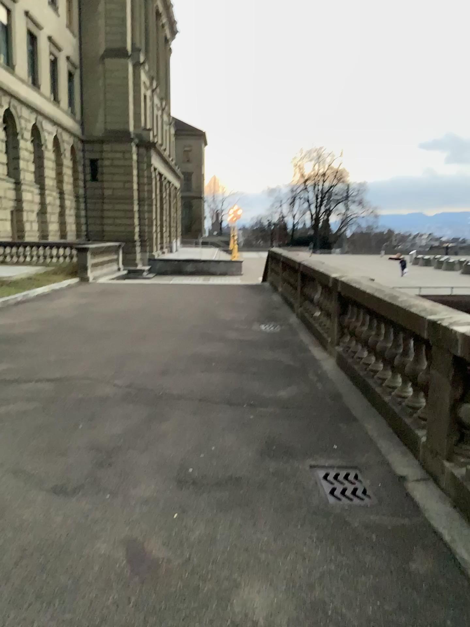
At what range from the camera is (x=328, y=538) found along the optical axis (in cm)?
277

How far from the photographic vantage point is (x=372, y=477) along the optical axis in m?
3.50

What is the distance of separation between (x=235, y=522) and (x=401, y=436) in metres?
1.82

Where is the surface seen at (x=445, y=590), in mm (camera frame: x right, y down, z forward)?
(976, 1308, 2404)

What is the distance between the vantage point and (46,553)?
2.49 metres

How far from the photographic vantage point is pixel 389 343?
15.1 ft

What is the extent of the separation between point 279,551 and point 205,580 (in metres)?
0.44

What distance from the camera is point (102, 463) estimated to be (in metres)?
3.44

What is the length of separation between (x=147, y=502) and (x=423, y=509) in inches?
64.3

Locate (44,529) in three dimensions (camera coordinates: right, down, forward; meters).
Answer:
(-0.97, 1.14, 2.67)

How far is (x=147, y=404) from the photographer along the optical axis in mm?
4566

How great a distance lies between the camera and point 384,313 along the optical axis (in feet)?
15.2

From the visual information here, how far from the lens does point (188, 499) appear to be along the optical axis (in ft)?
10.1

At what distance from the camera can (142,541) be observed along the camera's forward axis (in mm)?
2637

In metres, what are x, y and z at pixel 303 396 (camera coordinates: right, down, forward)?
(0.66, 0.86, 4.98)

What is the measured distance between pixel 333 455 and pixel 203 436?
3.22 feet

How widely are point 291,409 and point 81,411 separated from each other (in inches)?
71.4
